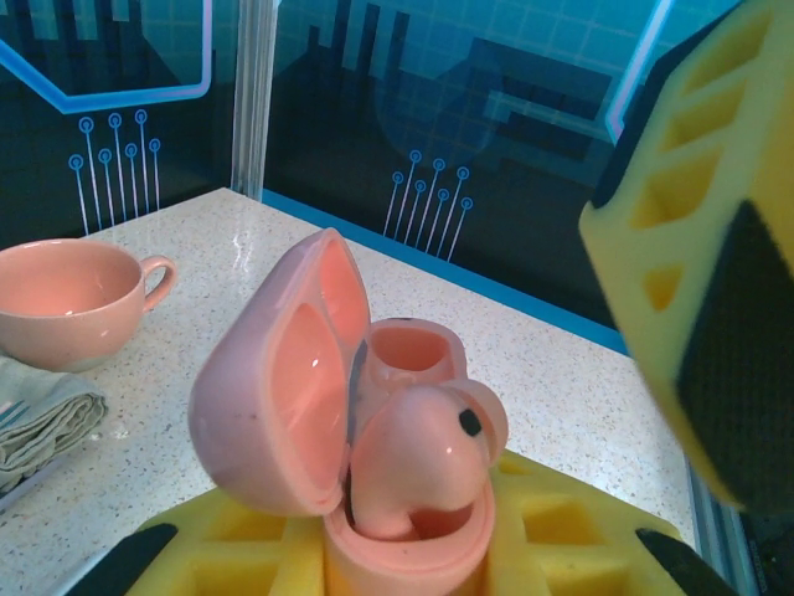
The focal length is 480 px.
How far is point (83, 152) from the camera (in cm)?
53.7
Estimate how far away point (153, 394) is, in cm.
40.2
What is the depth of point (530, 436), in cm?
45.8
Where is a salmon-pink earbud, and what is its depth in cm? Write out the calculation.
Location: (419, 458)
Edges: (418, 385), (431, 512)
Span in pixels = √((431 - 418)² + (512 - 385)²) = 128 px
Physical span ≈ 1.4 cm
Depth = focal length × physical span / span in pixels = 480 × 1.4 / 128 = 5.2 cm
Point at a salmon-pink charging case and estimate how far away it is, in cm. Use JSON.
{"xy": [268, 400], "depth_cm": 4.6}
